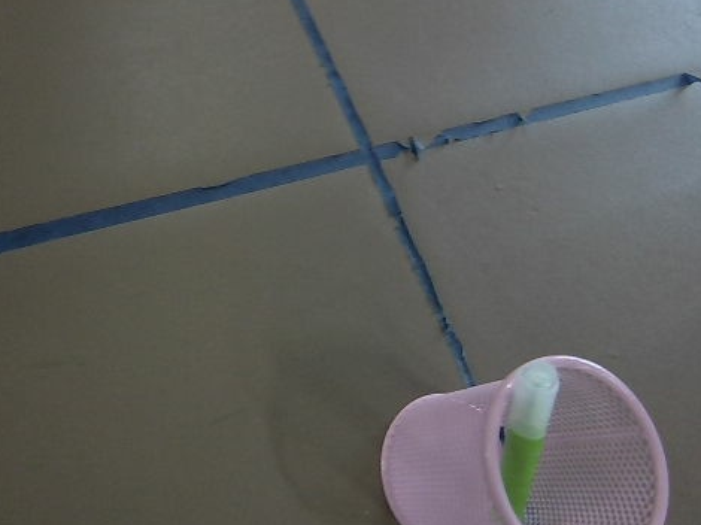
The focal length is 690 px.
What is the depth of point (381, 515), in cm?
35.3
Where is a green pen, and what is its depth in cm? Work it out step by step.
Pixel: (536, 388)
Edges: (504, 432), (543, 442)
Span in pixels = √((543 - 504)² + (442 - 432)²) = 40 px
True span ≈ 1.7 cm
Depth = focal length × true span / span in pixels = 690 × 1.7 / 40 = 29.3 cm
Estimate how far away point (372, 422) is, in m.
0.37
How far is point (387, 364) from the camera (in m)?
0.38
